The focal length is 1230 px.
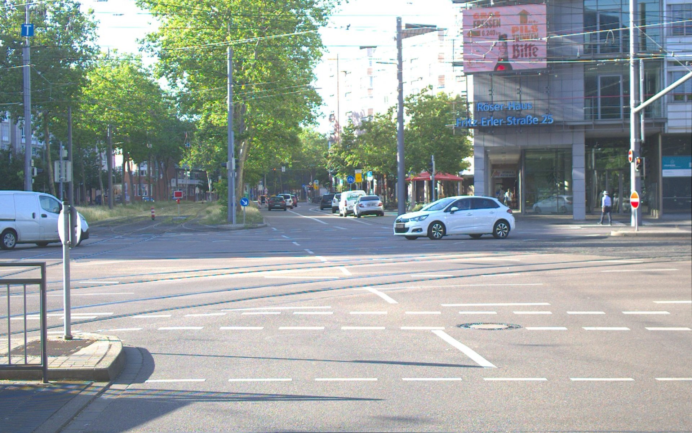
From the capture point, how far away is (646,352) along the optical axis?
12.2 m

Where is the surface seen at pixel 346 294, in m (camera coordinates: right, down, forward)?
(0.05, 1.27, 19.23)

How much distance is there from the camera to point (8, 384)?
32.9 ft

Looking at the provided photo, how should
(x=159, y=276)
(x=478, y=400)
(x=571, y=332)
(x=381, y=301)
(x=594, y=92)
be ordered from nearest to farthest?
(x=478, y=400) < (x=571, y=332) < (x=381, y=301) < (x=159, y=276) < (x=594, y=92)

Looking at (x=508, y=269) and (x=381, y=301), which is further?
(x=508, y=269)

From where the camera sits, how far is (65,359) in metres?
10.7

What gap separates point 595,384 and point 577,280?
11304 millimetres

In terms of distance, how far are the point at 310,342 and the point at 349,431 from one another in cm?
481

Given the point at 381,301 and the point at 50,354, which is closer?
the point at 50,354

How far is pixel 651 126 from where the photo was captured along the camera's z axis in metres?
61.9

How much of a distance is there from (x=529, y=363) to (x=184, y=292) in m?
9.76

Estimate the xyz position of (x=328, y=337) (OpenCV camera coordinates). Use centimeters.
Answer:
(-16, 136, 1345)

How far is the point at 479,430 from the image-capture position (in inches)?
322

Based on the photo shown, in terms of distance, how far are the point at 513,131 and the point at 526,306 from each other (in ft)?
157

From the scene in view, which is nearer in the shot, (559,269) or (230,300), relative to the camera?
(230,300)

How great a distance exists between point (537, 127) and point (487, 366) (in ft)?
175

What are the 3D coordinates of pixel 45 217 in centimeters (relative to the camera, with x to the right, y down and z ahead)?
(-950, 15, 3929)

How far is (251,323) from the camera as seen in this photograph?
14917 mm

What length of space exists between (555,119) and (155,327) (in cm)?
4917

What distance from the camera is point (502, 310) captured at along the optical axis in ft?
53.9

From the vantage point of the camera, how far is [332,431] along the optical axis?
8135 millimetres

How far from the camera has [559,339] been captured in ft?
43.8

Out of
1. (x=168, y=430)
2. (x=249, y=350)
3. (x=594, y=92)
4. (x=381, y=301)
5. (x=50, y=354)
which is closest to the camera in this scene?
(x=168, y=430)
